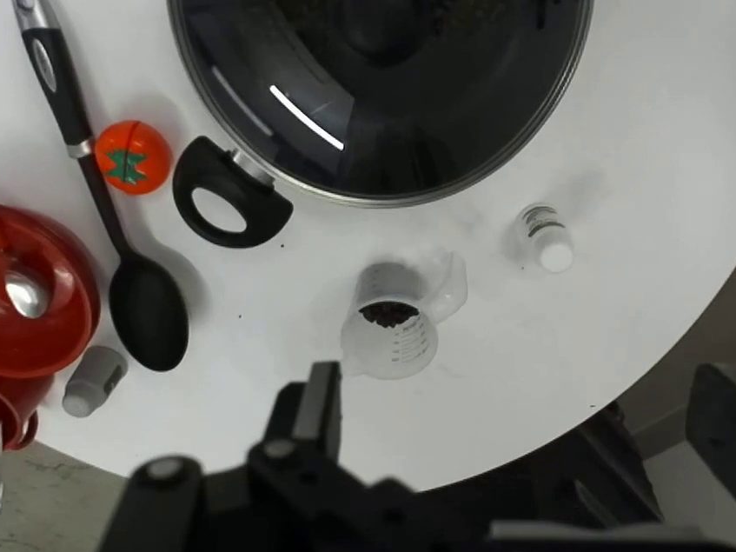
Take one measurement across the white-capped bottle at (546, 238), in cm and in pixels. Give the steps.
True size ~ 3.5 cm
Edges: (527, 250), (565, 227)
Apparent size = sqrt((565 - 527)**2 + (250 - 227)**2) = 44 px
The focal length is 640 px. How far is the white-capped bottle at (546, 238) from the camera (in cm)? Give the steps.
Distance = focal length * true size / apparent size = 640 * 3.5 / 44 = 50.9 cm
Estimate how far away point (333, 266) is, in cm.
59.0
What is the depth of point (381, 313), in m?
0.595
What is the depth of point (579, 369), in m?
0.638
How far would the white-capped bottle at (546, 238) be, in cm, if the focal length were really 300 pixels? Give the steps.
Distance = focal length * true size / apparent size = 300 * 3.5 / 44 = 23.9 cm
